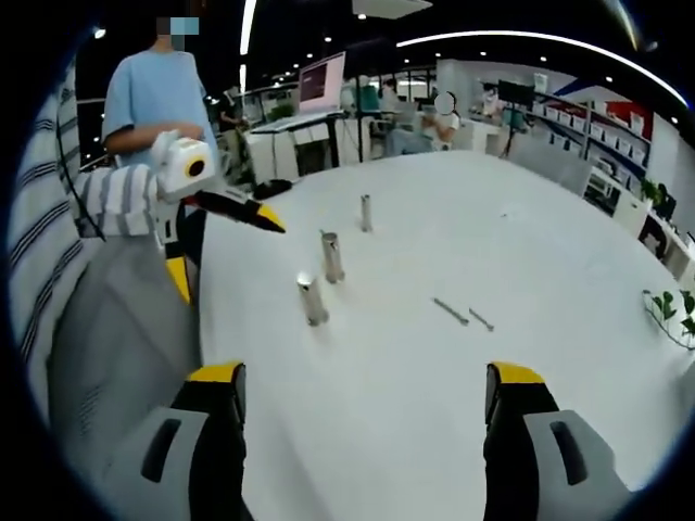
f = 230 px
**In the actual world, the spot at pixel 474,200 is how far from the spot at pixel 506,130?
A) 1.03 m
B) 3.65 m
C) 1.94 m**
B

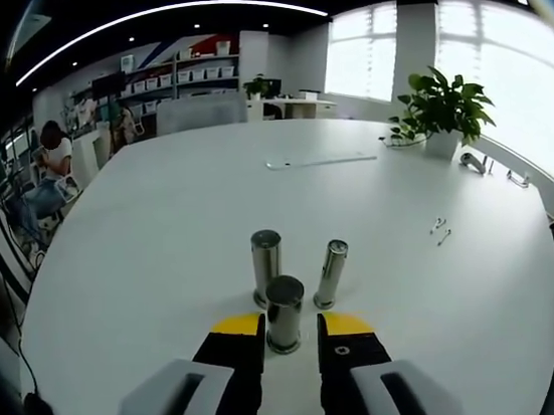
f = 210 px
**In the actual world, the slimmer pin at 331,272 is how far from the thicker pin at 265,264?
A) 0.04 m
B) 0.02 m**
A

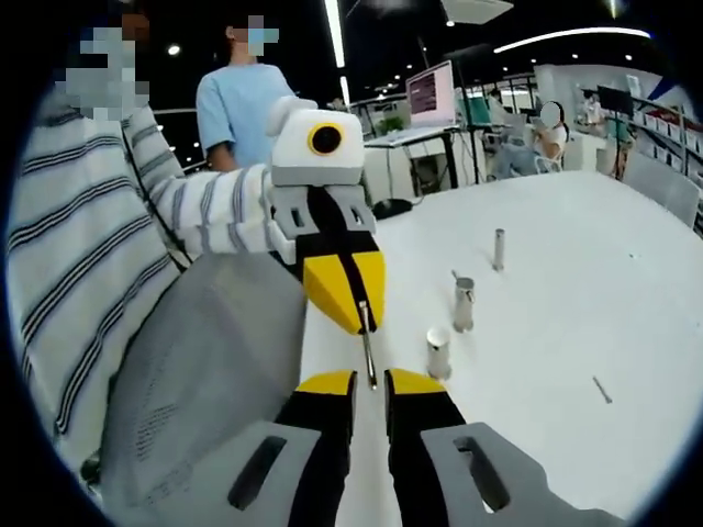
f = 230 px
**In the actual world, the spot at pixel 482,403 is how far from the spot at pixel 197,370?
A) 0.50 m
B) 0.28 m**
B

